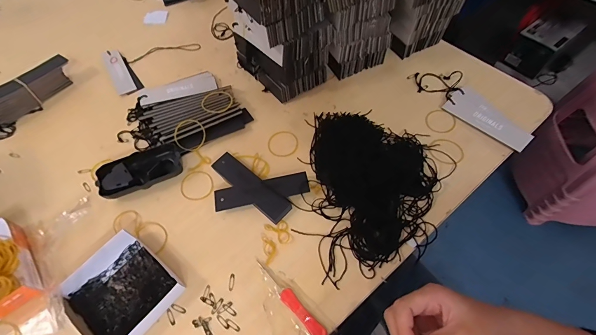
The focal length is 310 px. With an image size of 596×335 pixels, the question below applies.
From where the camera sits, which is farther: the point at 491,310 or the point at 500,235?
the point at 500,235

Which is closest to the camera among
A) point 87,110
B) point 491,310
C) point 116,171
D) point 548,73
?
point 491,310

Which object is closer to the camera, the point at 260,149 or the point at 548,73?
the point at 260,149

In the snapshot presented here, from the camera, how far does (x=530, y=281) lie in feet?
3.45

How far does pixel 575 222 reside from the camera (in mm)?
1032

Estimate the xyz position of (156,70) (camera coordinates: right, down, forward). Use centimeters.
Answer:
(-26.1, -17.9, 57.2)

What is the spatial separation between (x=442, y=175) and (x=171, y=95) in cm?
44.2

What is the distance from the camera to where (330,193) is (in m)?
0.41

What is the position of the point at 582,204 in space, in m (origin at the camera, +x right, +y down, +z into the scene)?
(0.870, 0.114, 0.951)

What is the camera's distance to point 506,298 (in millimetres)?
1022

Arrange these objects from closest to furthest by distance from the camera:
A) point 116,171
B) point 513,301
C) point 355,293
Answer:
1. point 355,293
2. point 116,171
3. point 513,301

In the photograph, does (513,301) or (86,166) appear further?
(513,301)

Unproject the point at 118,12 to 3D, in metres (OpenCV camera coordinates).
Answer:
(-0.395, -0.342, 0.685)

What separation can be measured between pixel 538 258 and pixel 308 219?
3.538ft

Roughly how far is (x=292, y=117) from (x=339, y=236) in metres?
0.21

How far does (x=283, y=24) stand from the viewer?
40.4cm

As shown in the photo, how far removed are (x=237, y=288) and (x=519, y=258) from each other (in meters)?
1.11

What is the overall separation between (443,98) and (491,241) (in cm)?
81.7

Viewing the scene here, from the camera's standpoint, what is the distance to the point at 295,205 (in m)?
0.41

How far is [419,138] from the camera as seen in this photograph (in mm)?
465

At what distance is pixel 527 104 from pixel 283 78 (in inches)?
16.54

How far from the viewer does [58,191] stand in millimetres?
446

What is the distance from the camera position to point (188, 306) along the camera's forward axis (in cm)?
35.6
